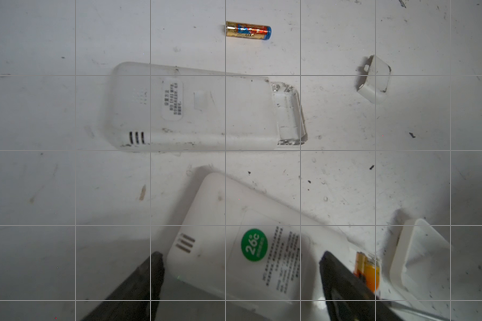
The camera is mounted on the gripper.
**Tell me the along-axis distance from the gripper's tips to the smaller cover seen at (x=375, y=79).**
5.1 inches.

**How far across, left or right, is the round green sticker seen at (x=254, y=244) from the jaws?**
Right 0.3 inches.

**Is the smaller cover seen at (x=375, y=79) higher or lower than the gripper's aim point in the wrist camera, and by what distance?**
Up 2.8 inches.

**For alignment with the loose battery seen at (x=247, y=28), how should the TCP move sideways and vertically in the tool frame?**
Right 0.3 inches / up 4.3 inches.

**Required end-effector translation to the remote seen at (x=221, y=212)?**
Left 0.4 inches / up 0.7 inches / forward 0.5 inches.

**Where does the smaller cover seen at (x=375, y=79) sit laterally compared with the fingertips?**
Right 5.4 inches.

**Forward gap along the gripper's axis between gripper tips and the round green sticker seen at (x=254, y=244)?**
0.2 inches.

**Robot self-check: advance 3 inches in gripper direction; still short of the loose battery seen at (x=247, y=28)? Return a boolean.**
True

